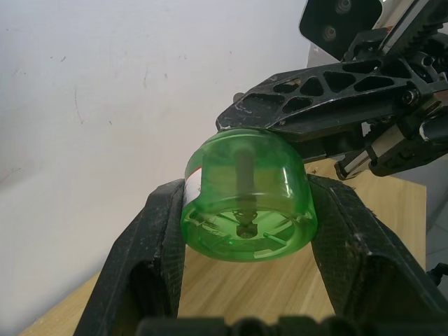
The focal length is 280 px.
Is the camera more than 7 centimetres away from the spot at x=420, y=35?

yes

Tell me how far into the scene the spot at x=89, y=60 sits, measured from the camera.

It's 22.0 centimetres away.

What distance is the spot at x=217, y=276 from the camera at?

It's about 28.7 centimetres away.

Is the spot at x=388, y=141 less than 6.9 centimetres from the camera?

no

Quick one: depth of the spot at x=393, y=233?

Close to 6.5 centimetres.

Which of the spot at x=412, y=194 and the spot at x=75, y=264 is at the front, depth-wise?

The spot at x=75, y=264 is closest.

